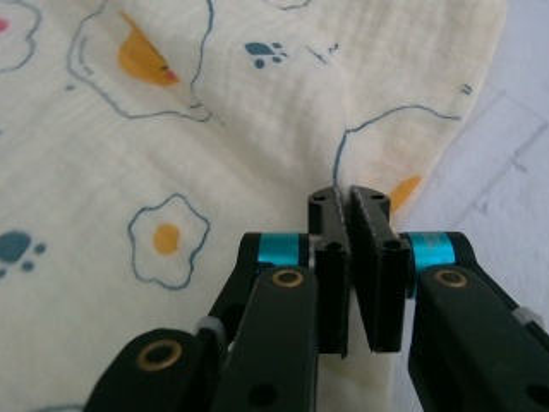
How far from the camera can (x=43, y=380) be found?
0.108m

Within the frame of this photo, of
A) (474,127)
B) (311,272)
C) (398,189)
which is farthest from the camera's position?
(474,127)

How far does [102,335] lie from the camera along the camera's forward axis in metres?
0.111

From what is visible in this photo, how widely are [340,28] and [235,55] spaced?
0.157 feet

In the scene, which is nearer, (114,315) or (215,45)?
(114,315)

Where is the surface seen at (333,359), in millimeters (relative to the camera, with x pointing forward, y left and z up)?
(87, -14, -36)

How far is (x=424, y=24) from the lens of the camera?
5.59 inches

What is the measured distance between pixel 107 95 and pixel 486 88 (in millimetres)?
142

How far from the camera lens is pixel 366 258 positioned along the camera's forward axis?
8.3 cm

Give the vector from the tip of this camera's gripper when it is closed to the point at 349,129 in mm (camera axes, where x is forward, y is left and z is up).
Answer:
(2, -4, 32)

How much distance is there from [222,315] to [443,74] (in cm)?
11.4

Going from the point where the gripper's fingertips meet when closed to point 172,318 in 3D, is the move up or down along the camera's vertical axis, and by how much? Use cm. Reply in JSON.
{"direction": "down", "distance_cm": 2.0}

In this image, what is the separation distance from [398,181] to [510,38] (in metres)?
0.100

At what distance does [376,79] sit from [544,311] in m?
0.091

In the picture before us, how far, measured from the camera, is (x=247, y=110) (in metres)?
0.119

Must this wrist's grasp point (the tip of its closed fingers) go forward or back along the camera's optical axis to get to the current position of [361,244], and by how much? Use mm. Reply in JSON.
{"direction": "back", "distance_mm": 25}

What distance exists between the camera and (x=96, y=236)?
12.1 centimetres

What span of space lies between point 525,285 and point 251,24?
0.131 metres

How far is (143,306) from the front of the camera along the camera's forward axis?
0.111 metres

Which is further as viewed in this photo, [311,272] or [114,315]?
[114,315]

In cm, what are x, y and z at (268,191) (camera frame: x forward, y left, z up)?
(10.9, 0.1, 0.4)

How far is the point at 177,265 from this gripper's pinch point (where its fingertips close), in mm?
48

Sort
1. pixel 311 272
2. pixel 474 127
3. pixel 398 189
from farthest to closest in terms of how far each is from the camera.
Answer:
pixel 474 127 → pixel 398 189 → pixel 311 272

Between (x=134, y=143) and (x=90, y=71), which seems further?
(x=90, y=71)

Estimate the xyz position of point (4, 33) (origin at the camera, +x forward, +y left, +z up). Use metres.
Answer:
(0.167, 0.113, 0.073)

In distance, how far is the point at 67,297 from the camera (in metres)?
0.117

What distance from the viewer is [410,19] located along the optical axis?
144mm
